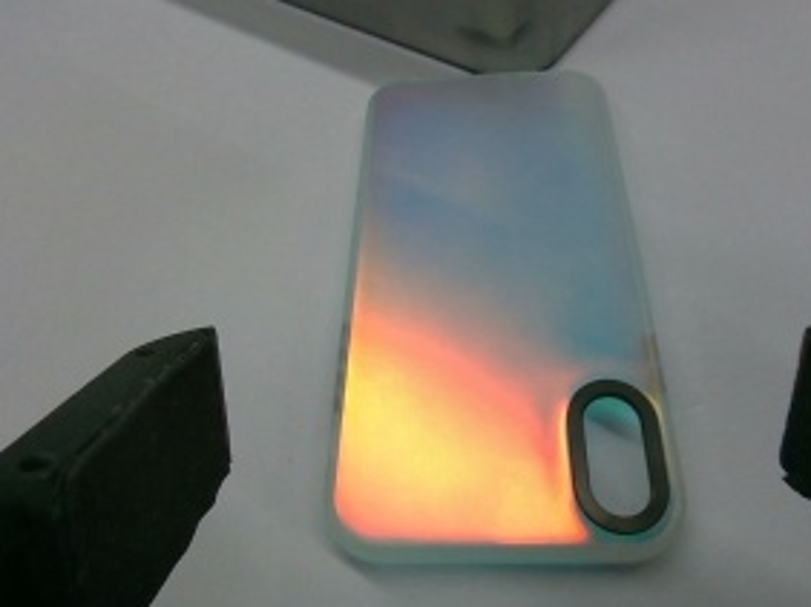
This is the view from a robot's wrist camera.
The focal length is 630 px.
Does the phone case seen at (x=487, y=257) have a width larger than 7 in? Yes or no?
no
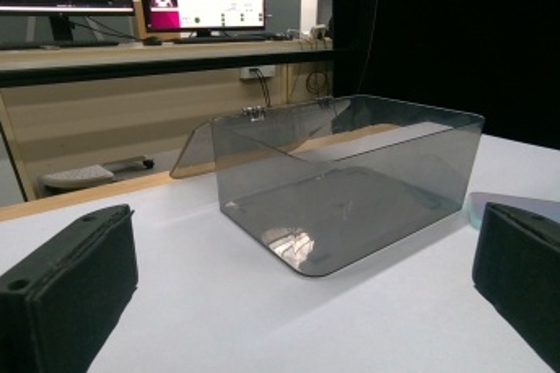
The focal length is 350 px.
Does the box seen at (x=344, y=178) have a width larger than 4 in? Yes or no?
yes
